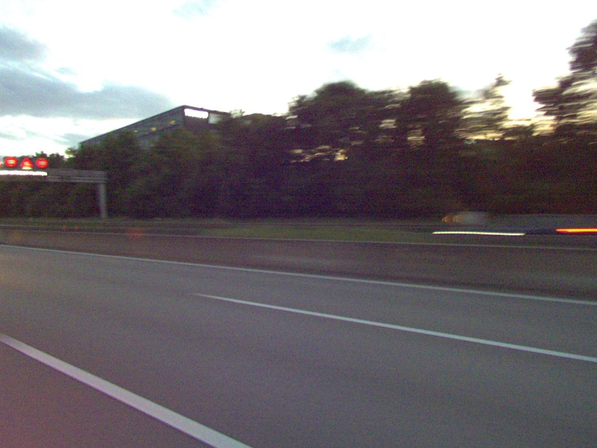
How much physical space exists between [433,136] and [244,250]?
26.7 m

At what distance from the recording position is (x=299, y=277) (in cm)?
1037

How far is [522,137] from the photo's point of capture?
3364 centimetres

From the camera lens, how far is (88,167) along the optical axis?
70.2m

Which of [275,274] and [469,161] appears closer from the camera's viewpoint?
[275,274]

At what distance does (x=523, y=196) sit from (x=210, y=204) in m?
34.0

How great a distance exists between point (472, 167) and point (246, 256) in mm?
33290

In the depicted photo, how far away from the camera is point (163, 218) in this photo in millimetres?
56831

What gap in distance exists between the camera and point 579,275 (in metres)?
8.23

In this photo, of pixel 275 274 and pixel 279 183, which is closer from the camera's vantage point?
pixel 275 274

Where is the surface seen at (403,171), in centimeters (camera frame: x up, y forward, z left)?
(447, 3785, -905)

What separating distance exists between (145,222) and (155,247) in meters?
45.6

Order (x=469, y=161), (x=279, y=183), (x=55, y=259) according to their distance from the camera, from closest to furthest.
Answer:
1. (x=55, y=259)
2. (x=469, y=161)
3. (x=279, y=183)

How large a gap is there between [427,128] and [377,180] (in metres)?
5.79

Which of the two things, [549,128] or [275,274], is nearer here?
[275,274]

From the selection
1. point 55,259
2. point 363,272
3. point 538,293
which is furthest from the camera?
point 55,259

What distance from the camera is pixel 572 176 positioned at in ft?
105

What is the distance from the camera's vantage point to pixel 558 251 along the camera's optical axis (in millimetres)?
8500

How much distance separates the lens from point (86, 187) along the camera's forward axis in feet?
226

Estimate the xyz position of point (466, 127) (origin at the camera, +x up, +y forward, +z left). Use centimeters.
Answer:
(817, 3825, -1448)

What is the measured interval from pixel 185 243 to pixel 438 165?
27.3 meters

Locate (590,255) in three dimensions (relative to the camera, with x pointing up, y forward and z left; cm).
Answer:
(-55, 821, -521)

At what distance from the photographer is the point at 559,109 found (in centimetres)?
3271
